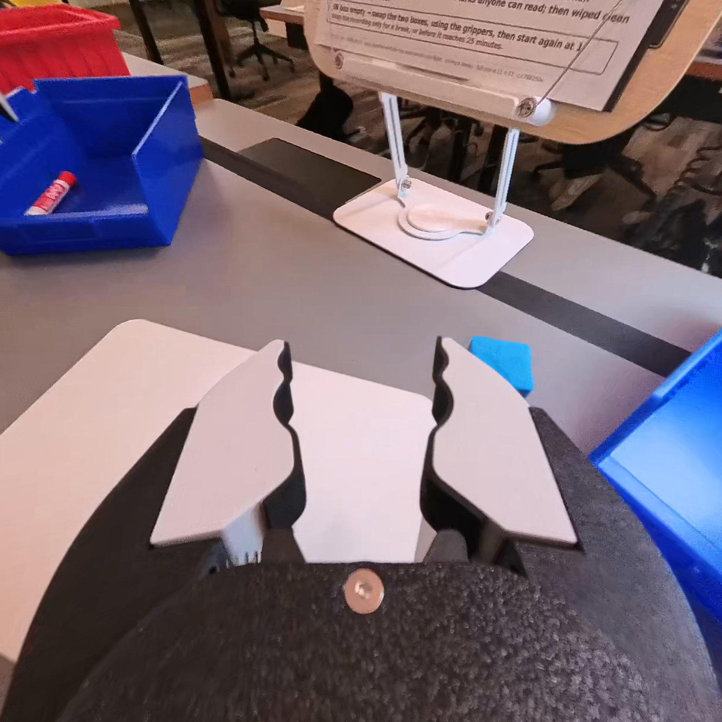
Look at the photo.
How far is it from point x=299, y=376 over to point x=654, y=701 (inches)? Just the number.
10.4
what is distance of point x=710, y=266 to the camera
Answer in inches. Just the number.
54.2
How far away from the viewer does point x=255, y=97 sit (inches)? Just the number.
118.5
depth of point x=299, y=376
Answer in inches. Just the number.
11.3
Point x=367, y=167 is how far from point x=677, y=354 (inches)? Just the number.
18.9
am i right that point x=367, y=167 is further from camera than point x=220, y=432
Write 1 for yes and 0 for no.
1
Distance of point x=654, y=701 from the lens (inches)? Just the number.
1.6
